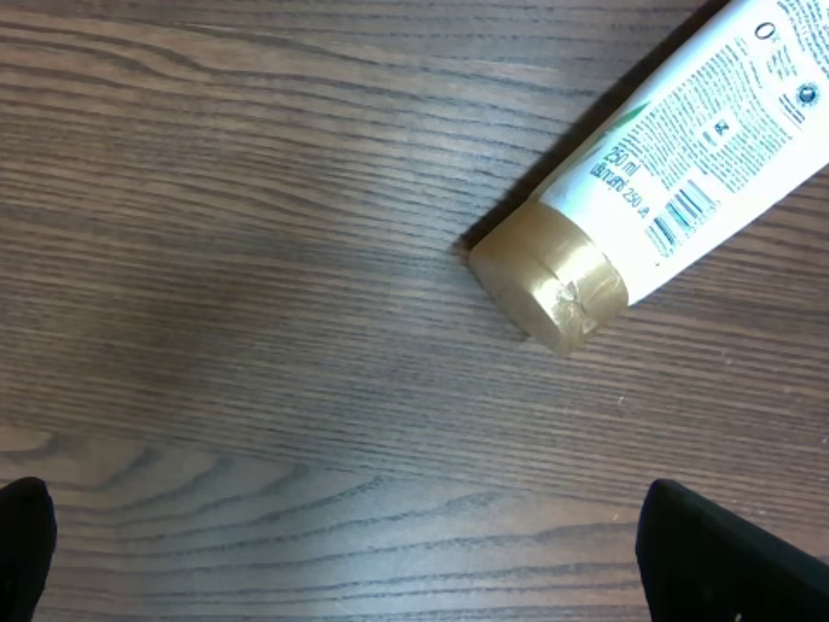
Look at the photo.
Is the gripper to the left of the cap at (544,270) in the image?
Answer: Yes.
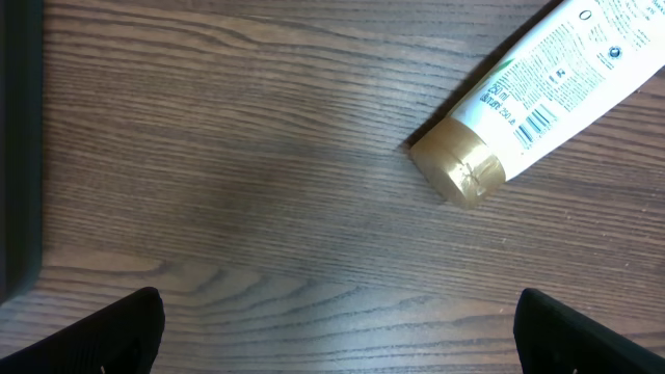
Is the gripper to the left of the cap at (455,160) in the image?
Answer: Yes.
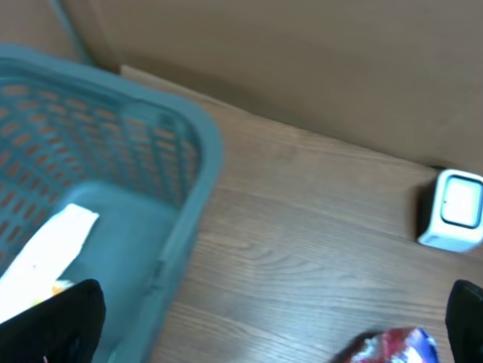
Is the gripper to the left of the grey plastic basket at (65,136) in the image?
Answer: No.
